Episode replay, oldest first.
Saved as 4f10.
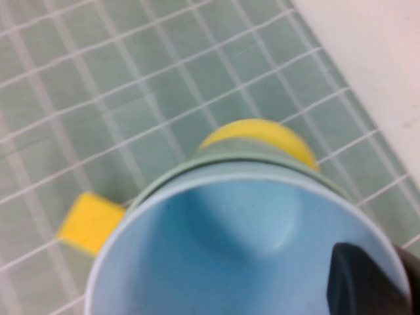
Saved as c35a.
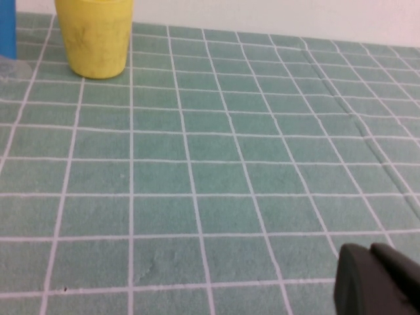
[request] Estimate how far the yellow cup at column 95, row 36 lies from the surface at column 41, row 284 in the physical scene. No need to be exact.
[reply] ~0.24 meters
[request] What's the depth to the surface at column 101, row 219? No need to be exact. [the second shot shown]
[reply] ~0.29 meters
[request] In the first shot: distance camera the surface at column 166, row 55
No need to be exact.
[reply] ~0.39 meters
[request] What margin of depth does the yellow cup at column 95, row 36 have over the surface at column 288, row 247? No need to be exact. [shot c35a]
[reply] ~0.09 meters
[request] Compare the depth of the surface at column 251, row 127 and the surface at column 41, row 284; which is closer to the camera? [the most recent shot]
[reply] the surface at column 41, row 284
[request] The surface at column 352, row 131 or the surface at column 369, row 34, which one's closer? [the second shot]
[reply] the surface at column 352, row 131
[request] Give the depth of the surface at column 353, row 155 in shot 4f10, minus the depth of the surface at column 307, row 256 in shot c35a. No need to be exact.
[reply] 0.08 meters
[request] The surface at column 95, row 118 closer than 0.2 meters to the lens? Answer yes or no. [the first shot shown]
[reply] no
